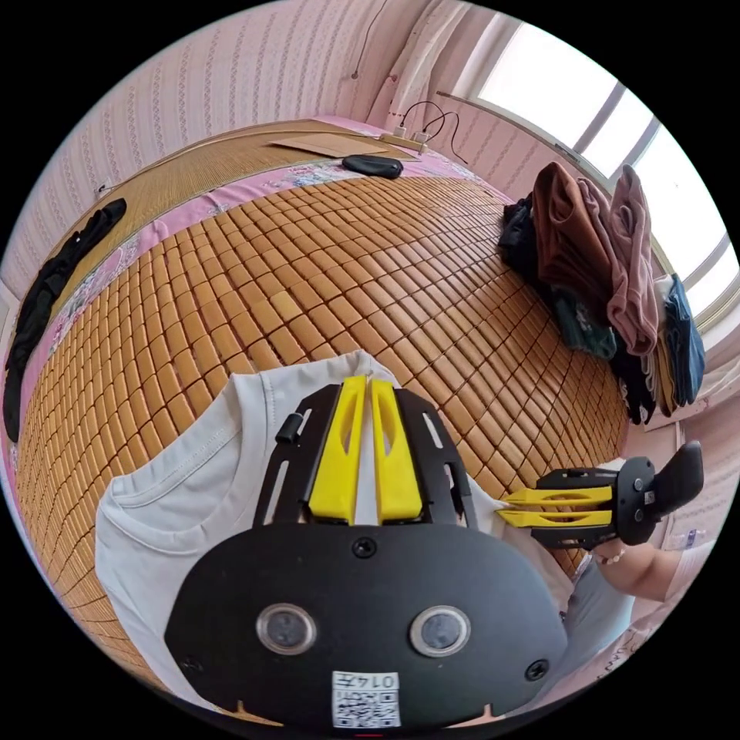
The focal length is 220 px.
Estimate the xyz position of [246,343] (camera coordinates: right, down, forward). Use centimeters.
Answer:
(-11.6, -3.0, 17.6)

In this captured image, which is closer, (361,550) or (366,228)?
(361,550)

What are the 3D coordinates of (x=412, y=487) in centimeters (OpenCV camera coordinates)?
(1.3, 3.7, 6.7)

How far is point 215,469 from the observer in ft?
0.437

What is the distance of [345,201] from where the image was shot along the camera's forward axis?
28.4 centimetres

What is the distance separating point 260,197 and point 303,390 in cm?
34.8

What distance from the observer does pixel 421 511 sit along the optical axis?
0.061m

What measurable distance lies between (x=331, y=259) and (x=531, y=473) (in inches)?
13.16

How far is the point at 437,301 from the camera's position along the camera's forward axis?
9.44 inches

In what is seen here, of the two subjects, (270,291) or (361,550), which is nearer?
(361,550)

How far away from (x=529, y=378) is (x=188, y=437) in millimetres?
363

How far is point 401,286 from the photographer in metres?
0.236

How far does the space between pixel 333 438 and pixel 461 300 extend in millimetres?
244

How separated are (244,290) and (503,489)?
1.099 feet

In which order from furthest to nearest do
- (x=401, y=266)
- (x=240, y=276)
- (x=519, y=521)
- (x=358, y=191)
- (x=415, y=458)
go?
(x=358, y=191)
(x=401, y=266)
(x=240, y=276)
(x=519, y=521)
(x=415, y=458)

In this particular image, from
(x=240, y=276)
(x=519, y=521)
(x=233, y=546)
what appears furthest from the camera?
(x=240, y=276)

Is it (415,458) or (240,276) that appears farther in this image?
(240,276)

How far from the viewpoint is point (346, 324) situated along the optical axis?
0.668ft

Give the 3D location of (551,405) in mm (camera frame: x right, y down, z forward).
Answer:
(232, 38, 227)

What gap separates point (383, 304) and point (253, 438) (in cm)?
17.6

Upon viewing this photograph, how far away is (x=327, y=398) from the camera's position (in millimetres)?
100

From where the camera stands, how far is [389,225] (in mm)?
279

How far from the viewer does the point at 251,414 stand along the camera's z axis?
0.147 m
